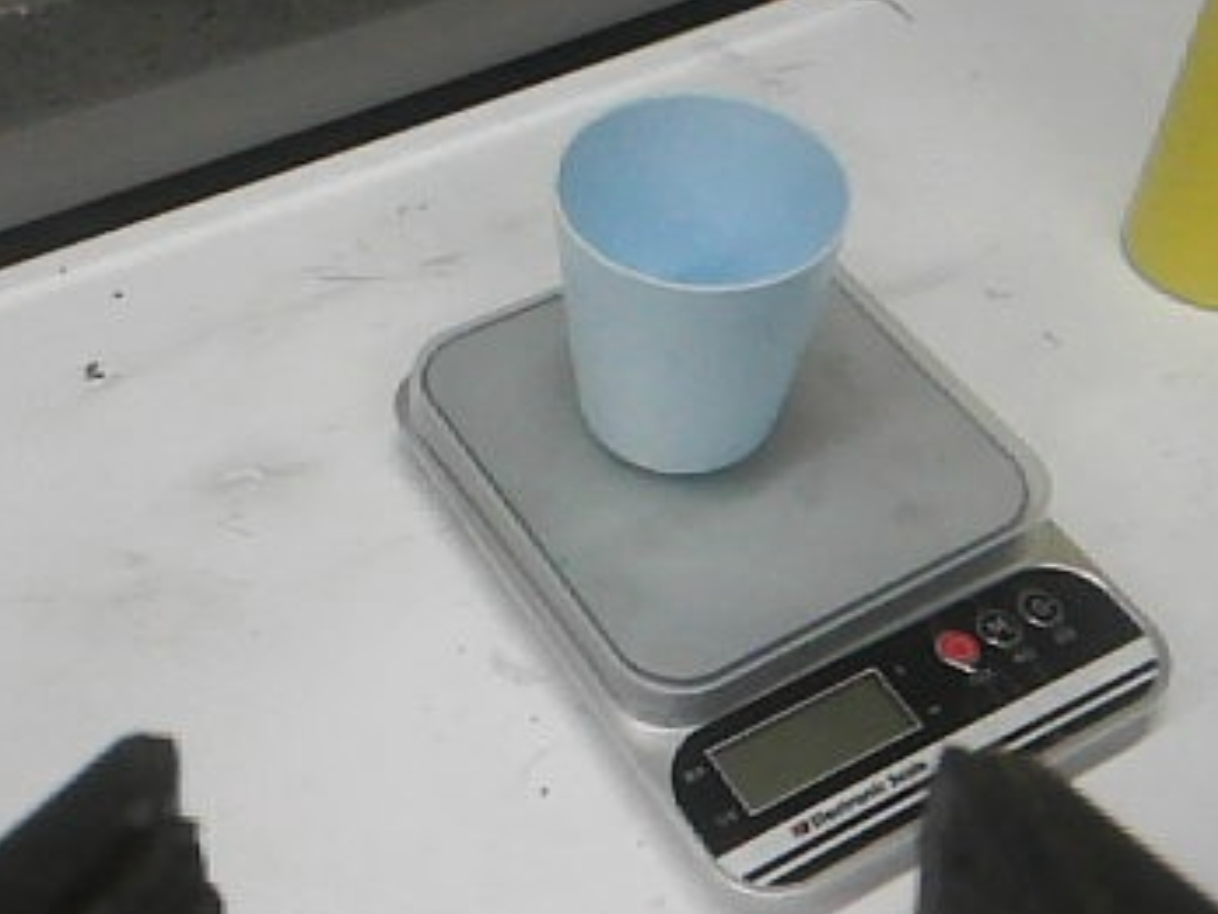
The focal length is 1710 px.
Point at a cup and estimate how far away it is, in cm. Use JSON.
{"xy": [701, 204], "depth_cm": 46.1}
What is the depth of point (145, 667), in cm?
47.1
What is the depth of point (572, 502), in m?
0.465
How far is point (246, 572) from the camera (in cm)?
49.3
